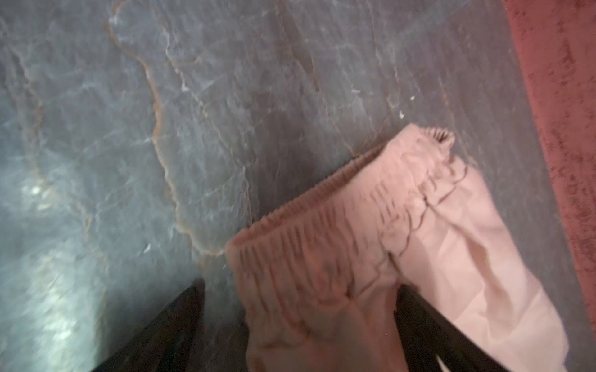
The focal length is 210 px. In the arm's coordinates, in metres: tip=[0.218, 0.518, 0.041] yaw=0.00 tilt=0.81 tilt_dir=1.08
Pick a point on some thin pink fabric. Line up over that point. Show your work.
Thin pink fabric: pixel (400, 220)
Spot straight below the gripper: (292, 299)
Offset right in the picture ≈ 0.047 m
Offset up in the picture ≈ 0.033 m
Picture right, in the arm's axes = (cos(yaw), sin(yaw)) = (cos(0.00), sin(0.00)) = (1.000, 0.000)
Picture up, in the arm's axes = (-sin(yaw), cos(yaw)) = (0.000, 1.000)
Move = offset right × picture right + offset up × picture up = 0.047 × (1.000, 0.000) + 0.033 × (0.000, 1.000) = (0.047, 0.033) m
Goal = tip + move = (0.218, 0.518) + (0.047, 0.033) = (0.265, 0.551) m
Distance to move = √(0.047² + 0.033²) = 0.057 m
Lined up to begin with (within 0.02 m)? 0.057 ≥ 0.02, so no
